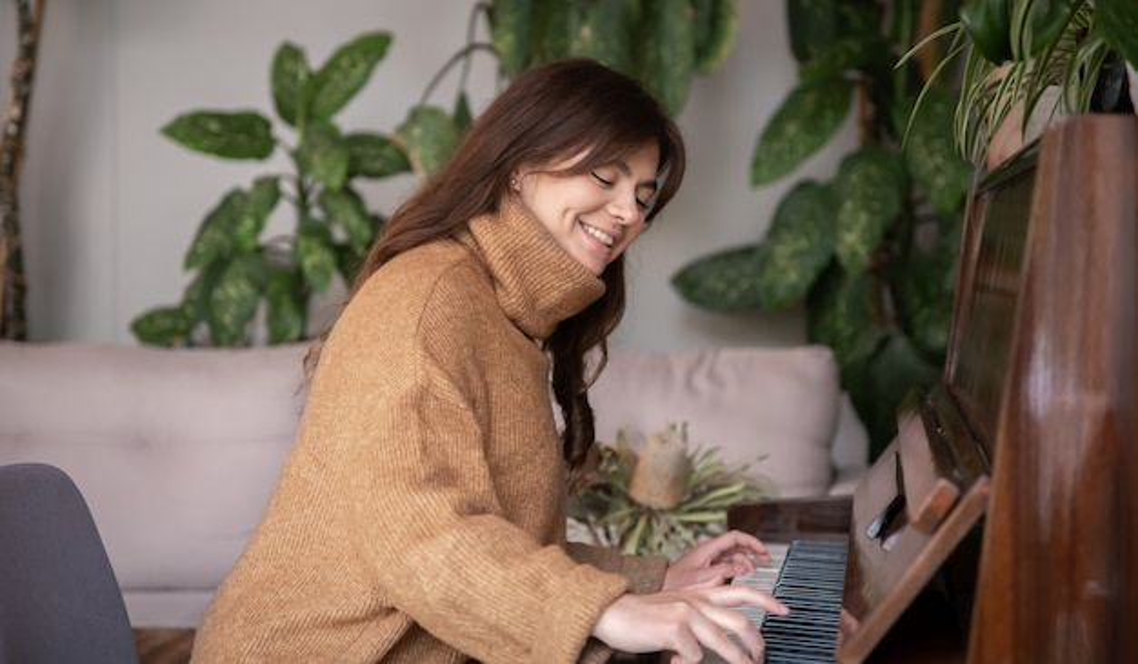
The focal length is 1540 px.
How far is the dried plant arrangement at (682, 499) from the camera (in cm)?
254.9
